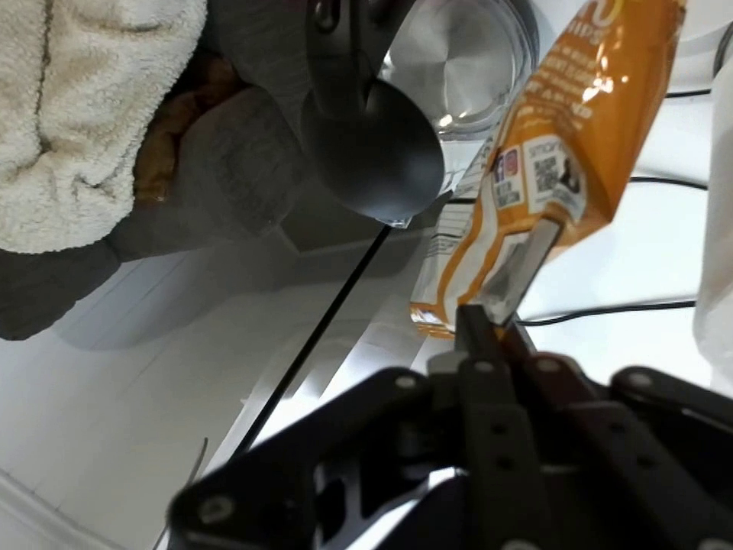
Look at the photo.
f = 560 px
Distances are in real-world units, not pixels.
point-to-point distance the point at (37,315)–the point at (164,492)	0.62 m
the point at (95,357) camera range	1.70 m
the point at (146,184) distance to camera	1.11 m
